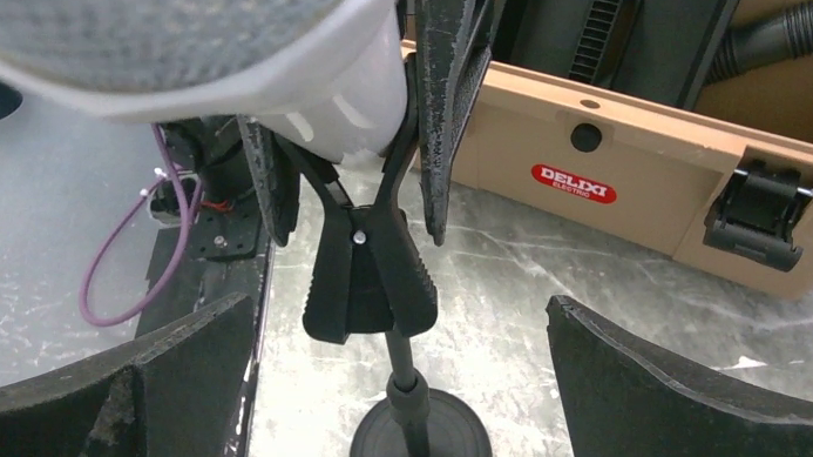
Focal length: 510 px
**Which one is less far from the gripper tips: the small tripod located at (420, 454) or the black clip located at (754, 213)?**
The small tripod

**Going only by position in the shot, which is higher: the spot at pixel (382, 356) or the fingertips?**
The fingertips

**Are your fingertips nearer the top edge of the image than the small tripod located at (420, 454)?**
Yes

